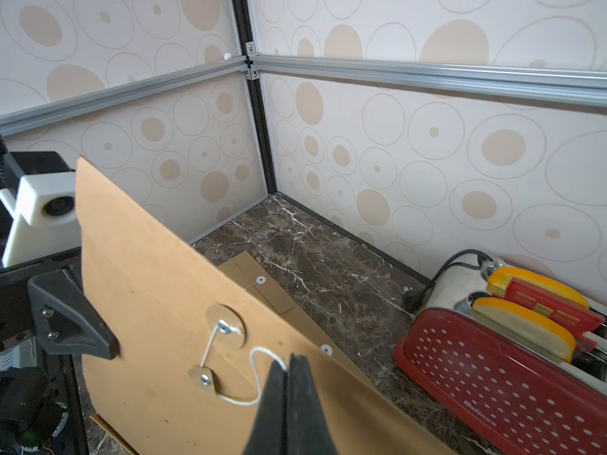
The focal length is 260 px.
the spot at (282, 271) camera depth ... 696 millimetres
closest between the spot at (531, 108) and the spot at (332, 123) ... the spot at (531, 108)
est. distance the spot at (531, 108) to the spot at (332, 123) ... 389 millimetres
true distance the spot at (282, 271) to the spot at (212, 140) ... 439 millimetres
the spot at (462, 439) depth from viewpoint ... 424 millimetres
the spot at (212, 140) range from camera ... 783 millimetres
